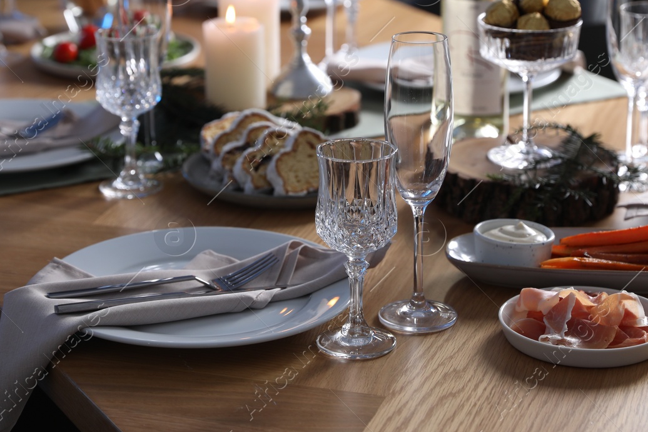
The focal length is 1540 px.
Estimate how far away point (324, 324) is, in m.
1.280
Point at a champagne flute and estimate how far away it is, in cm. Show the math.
Pixel: (420, 158)
Opposite edges: (420, 32), (420, 332)
Size in the image = 332 − 32 = 300 px
Physical size ≈ 24.5 cm
Depth = focal length × physical size ÷ size in the image = 1540 × 24.5 ÷ 300 = 125.8 cm
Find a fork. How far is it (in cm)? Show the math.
Pixel: (211, 284)
Opposite edges: (47, 296), (278, 262)
Size in the image = √((278 − 47)² + (296 − 262)²) = 233 px
Physical size ≈ 19.7 cm
Depth = focal length × physical size ÷ size in the image = 1540 × 19.7 ÷ 233 = 130.2 cm
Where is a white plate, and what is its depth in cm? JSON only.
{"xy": [598, 277], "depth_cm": 129.0}
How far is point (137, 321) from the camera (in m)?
1.246
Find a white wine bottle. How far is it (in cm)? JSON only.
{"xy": [468, 3], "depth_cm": 158.4}
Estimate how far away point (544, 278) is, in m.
1.302
